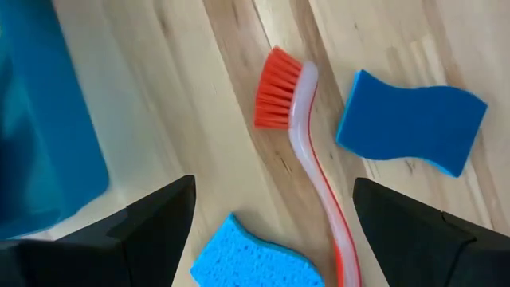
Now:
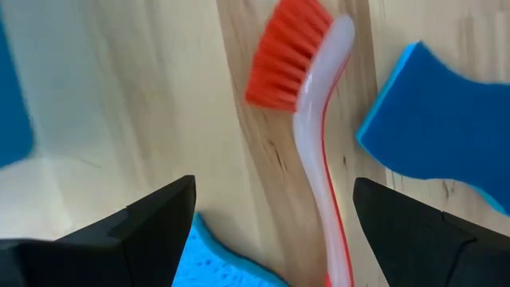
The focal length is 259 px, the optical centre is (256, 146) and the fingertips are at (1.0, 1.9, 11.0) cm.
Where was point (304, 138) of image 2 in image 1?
[298, 144]
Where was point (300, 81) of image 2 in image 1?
[289, 108]
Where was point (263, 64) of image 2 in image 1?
[262, 101]
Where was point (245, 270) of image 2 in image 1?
[273, 249]
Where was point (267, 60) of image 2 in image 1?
[264, 98]
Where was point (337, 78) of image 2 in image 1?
[312, 102]
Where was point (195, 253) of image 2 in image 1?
[235, 242]
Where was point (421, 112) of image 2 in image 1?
[376, 114]
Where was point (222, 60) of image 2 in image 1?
[234, 102]
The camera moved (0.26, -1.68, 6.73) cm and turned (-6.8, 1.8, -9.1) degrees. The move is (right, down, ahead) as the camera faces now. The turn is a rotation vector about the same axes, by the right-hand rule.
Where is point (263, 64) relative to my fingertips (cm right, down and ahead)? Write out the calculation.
Same point in image 1: (262, 101)
Lens distortion: small
With the camera's turn undone = (262, 101) rotated by (6.8, -1.8, 9.1) degrees = (264, 70)
Parallax in y = 70 - 64 = 6 px, too small to triangulate
Depth by eye ≈ 13.2 cm
Right of the camera = (x - centre x) · depth / focal length = (263 - 256) · 13.2 / 259 = 0.4 cm
Down from the camera = (y - centre y) · depth / focal length = (64 - 146) · 13.2 / 259 = -4.2 cm
Offset = (right, down, depth) - fingertips = (0.4, -4.2, 13.2) - (1.0, 1.9, 11.0) = (-0.6, -6.1, 2.2) cm
Between the fingers? no
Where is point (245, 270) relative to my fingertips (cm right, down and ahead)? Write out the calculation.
Same point in image 1: (273, 249)
Lens distortion: small
With the camera's turn undone = (273, 249) rotated by (6.8, -1.8, 9.1) degrees = (251, 216)
Parallax in y = 216 - 270 = -54 px
Pixels from centre = 216 - 146 = 70 px
Depth = (focal length · move down - pixels from centre · move ahead) / parallax = (259 · (-1.68) - 70 · 6.73) / (-54) = (-435.12 - 471.1) / (-54) = -906.22 / (-54) = 16.8 cm
Right of the camera = (x - centre x) · depth / focal length = (245 - 256) · 16.8 / 259 = -0.7 cm
Down from the camera = (y - centre y) · depth / focal length = (270 - 146) · 16.8 / 259 = 8.0 cm
Offset = (right, down, depth) - fingertips = (-0.7, 8.0, 16.8) - (1.0, 1.9, 11.0) = (-1.7, 6.1, 5.8) cm
Between the fingers? no
